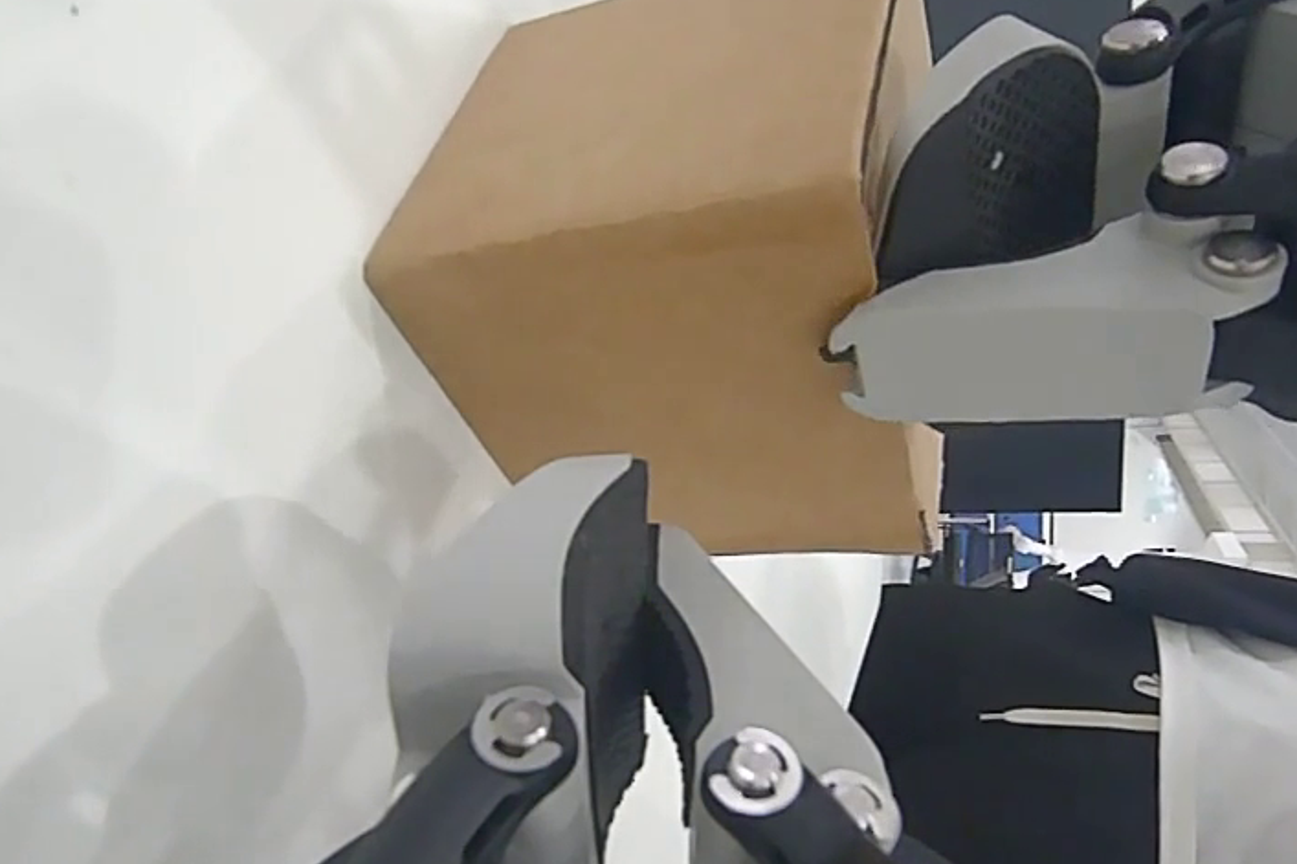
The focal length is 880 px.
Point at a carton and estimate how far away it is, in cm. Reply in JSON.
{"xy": [666, 261], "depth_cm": 13.4}
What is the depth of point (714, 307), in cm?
14.0
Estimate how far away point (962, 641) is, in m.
0.792
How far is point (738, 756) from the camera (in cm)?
8.5
